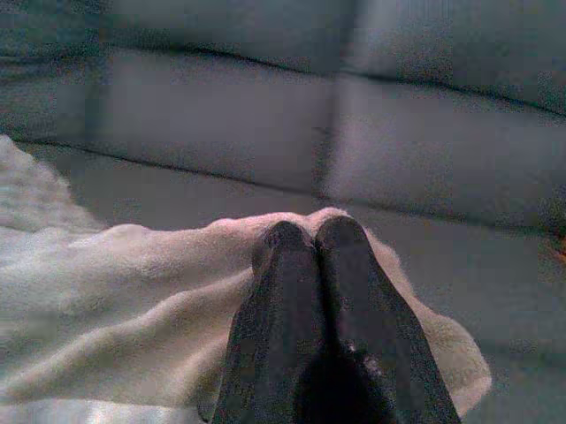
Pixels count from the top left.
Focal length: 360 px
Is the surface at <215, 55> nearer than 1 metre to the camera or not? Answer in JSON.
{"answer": true}

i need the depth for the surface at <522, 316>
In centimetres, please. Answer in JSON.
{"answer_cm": 55.0}

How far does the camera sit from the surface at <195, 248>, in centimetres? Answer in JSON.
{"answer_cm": 10.8}

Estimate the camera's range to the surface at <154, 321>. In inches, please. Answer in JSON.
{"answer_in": 3.9}

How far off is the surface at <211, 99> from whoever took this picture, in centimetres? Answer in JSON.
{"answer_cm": 79.7}

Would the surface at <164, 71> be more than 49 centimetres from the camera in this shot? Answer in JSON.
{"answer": true}

